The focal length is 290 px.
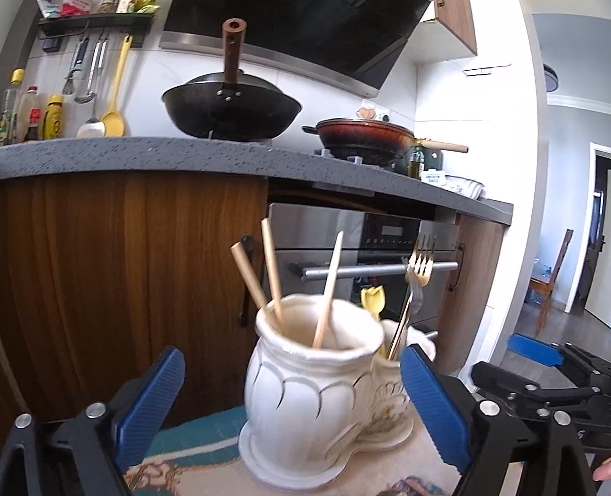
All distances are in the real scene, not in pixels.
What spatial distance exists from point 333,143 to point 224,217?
55.9 cm

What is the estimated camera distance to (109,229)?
1.074 ft

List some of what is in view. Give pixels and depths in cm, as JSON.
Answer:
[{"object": "double ceramic holder", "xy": [322, 402], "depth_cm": 15.4}]

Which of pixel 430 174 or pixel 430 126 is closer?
pixel 430 174

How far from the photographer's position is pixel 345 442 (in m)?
0.174

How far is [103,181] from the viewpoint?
0.308m

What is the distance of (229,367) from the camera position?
0.478 m

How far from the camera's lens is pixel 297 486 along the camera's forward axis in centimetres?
17.0

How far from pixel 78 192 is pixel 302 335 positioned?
0.339 m

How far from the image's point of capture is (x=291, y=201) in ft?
1.633

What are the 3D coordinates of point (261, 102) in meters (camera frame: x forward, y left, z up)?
(0.575, 0.091, 0.321)

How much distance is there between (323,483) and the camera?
0.175m

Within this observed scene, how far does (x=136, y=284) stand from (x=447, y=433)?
41.2 cm

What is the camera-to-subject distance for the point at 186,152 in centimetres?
33.7

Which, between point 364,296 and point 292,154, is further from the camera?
point 292,154

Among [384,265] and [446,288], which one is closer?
[384,265]

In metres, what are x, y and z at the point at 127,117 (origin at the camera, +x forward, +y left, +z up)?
(0.721, 0.548, 0.424)

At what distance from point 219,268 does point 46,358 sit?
334 mm
